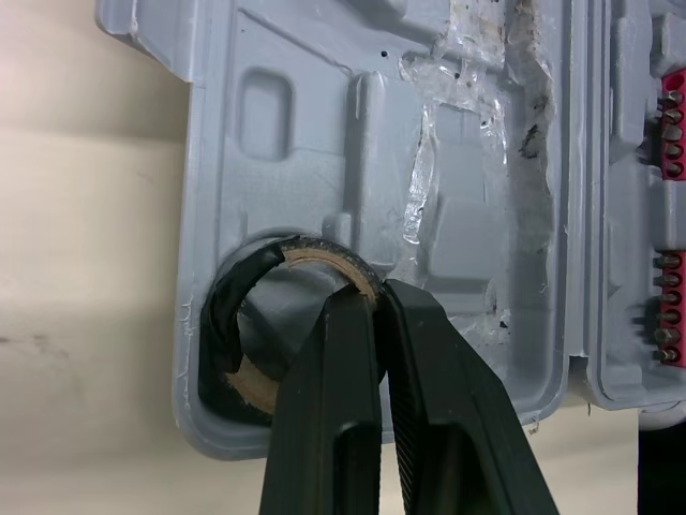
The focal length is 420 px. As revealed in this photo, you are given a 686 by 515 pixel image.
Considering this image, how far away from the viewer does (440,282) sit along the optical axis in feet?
0.421

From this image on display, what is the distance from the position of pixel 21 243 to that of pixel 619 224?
0.189 meters

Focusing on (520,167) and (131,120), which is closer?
(131,120)

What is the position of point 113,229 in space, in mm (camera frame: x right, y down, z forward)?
(-55, -7, 101)

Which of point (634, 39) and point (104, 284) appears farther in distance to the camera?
point (634, 39)

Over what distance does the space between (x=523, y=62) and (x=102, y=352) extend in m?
0.155

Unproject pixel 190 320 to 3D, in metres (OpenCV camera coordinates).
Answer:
(-0.031, 0.013, 0.087)

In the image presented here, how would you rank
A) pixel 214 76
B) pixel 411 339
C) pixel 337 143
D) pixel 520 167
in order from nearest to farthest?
1. pixel 411 339
2. pixel 214 76
3. pixel 337 143
4. pixel 520 167

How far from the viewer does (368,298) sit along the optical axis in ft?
0.288

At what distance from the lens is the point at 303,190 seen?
0.354 feet

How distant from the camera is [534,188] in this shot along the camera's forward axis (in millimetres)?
144

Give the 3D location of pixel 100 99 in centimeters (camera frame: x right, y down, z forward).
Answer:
(-5.6, -3.7, 9.9)

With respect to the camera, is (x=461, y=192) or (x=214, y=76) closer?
(x=214, y=76)

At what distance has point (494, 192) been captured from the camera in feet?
0.451

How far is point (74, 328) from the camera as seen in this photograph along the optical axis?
0.100 m

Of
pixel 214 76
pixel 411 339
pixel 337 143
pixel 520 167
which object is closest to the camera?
pixel 411 339

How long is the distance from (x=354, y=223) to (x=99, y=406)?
0.256 feet

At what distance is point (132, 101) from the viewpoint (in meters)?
0.100

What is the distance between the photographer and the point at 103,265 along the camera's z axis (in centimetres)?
10.1

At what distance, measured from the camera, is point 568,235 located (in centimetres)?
14.7

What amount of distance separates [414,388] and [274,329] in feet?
0.150

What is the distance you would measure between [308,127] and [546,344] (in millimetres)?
109

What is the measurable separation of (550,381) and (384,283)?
0.088m
